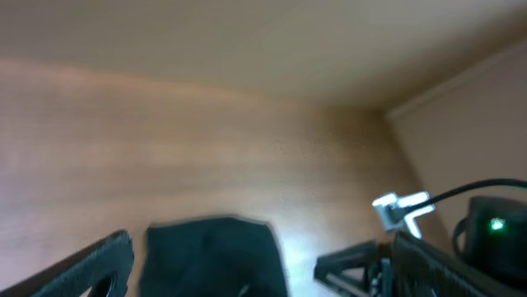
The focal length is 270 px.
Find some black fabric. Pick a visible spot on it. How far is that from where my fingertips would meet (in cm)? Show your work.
Where the fingertips would meet: pixel (261, 243), depth ≈ 9.5 cm
Black fabric: pixel (212, 258), depth ≈ 40.7 cm
Forward = object depth - fingertip depth = 40.7 - 9.5 = 31.2 cm
Right of the fingertips ≈ -7.7 cm
Down from the fingertips ≈ 13.3 cm
Distance = sqrt(forward^2 + right^2 + down^2) = sqrt(31.2^2 + (-7.7)^2 + 13.3^2) = 34.8 cm
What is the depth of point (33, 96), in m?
0.39
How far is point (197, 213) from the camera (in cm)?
43.0
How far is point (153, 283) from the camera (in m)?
0.35
